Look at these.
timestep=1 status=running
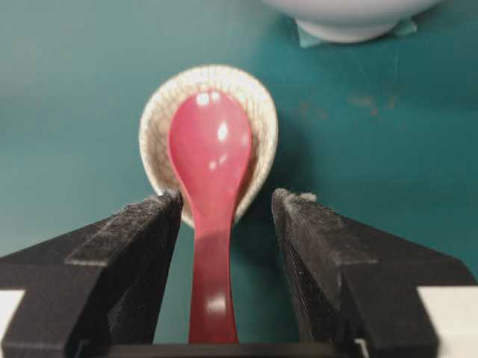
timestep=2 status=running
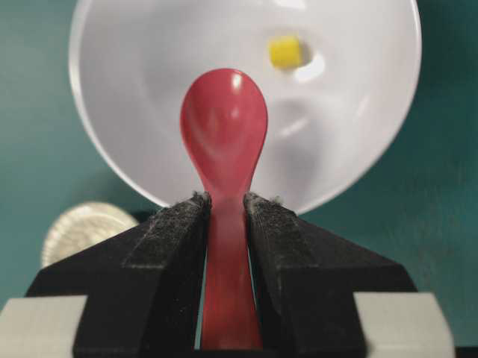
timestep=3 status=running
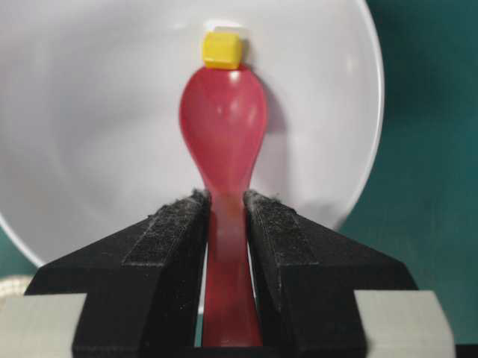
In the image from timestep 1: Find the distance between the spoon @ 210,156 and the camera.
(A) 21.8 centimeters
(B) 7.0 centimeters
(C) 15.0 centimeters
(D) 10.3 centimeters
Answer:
A
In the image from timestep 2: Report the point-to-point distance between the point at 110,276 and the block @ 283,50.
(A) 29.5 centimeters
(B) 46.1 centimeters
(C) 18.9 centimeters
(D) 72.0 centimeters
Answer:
C
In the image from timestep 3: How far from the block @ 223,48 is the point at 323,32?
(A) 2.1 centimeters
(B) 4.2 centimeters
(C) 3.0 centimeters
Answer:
B
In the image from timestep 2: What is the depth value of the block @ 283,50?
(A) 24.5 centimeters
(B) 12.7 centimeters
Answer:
A
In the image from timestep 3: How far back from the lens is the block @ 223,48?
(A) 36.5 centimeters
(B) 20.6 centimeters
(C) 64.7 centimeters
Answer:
B
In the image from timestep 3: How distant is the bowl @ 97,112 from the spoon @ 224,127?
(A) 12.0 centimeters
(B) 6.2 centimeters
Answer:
B
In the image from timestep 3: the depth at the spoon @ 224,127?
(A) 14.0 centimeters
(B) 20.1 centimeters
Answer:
B
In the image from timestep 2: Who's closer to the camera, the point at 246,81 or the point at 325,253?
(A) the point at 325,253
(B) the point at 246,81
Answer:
A
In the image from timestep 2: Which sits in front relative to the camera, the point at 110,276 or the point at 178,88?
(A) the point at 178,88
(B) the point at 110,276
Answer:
B
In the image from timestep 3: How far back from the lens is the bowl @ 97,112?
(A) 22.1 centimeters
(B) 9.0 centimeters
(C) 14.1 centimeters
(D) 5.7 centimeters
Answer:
A
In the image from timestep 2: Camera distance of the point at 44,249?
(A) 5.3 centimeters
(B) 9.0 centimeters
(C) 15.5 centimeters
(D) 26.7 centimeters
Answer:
D
